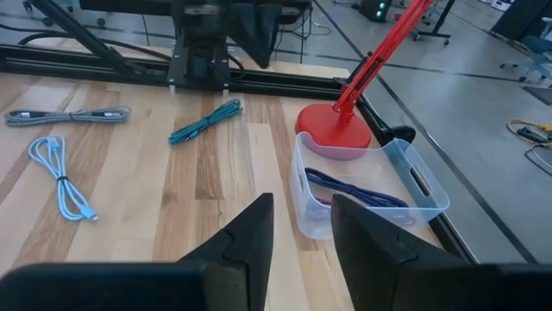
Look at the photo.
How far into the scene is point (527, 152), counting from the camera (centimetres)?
Somewhere near 242.7 centimetres.
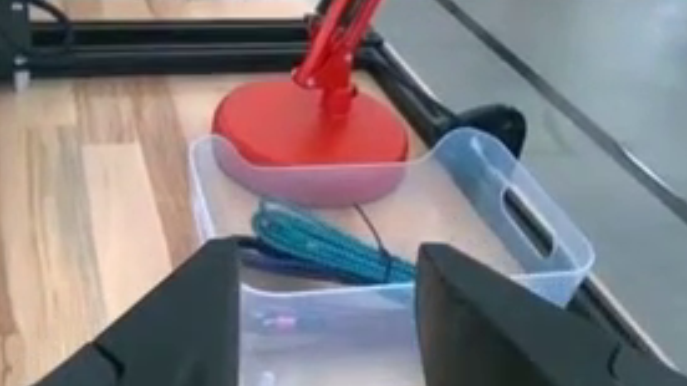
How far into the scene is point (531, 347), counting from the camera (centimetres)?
Somewhere near 7.8 centimetres.
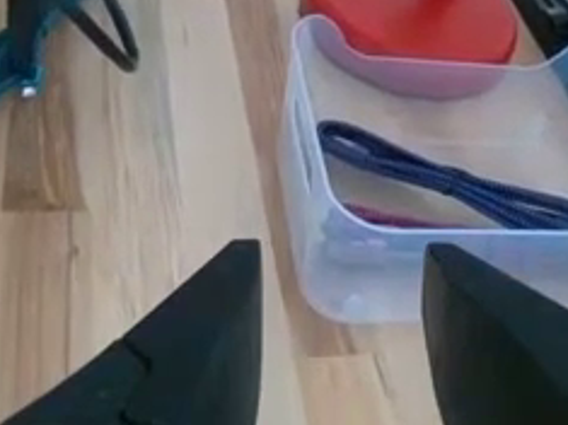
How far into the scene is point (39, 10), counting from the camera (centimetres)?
Somewhere near 41.0 centimetres.
